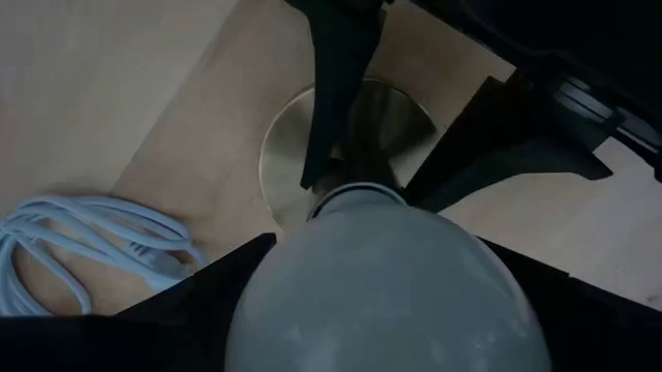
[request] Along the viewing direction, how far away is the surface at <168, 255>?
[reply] about 8.0 inches
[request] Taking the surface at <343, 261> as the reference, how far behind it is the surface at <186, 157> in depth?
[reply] about 4.8 inches
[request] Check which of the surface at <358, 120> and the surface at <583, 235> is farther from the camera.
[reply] the surface at <583, 235>
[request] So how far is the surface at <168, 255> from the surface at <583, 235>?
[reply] about 9.9 inches
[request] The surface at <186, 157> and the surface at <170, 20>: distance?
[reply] about 2.7 inches
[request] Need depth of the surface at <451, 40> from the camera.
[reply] about 6.5 inches
